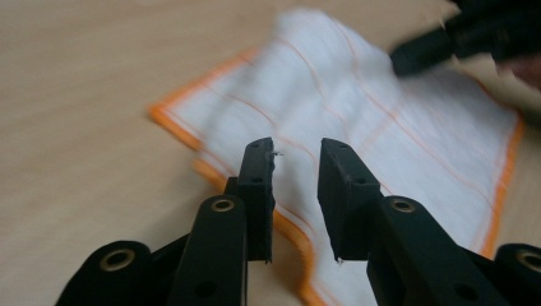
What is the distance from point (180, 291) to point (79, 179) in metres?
0.13

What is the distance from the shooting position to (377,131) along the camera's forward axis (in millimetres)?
202

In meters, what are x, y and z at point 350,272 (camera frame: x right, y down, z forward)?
(0.041, 0.062, 0.143)

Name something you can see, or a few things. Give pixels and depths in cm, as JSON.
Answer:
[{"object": "cloth", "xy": [383, 115], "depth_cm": 21.2}]

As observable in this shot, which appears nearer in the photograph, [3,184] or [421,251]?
[421,251]

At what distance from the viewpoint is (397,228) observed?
0.203 ft

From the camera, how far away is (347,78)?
8.18 inches

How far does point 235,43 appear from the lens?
0.778 feet

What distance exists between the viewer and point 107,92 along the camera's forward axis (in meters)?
0.18

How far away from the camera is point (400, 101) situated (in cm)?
22.5

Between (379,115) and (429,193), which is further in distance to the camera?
(379,115)

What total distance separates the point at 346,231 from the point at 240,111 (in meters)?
0.10

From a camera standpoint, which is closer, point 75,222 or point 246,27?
point 75,222

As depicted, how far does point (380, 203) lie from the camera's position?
72mm

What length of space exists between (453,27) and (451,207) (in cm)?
13.9

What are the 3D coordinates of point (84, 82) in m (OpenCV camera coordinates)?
(-0.123, -0.047, 0.182)

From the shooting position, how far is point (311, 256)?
0.465 ft

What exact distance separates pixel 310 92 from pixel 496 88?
0.23 metres
